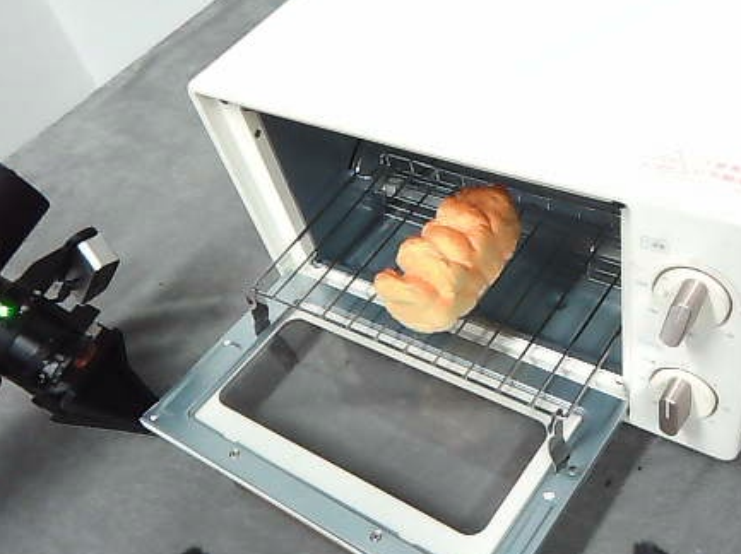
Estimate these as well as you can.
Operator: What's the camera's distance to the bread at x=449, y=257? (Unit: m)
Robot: 0.451 m
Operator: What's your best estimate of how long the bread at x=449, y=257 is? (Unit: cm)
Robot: 10.6 cm
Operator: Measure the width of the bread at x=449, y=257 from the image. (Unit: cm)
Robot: 5.3 cm
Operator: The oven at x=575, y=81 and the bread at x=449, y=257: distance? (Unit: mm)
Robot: 116 mm
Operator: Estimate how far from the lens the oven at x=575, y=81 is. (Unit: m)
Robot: 0.396 m
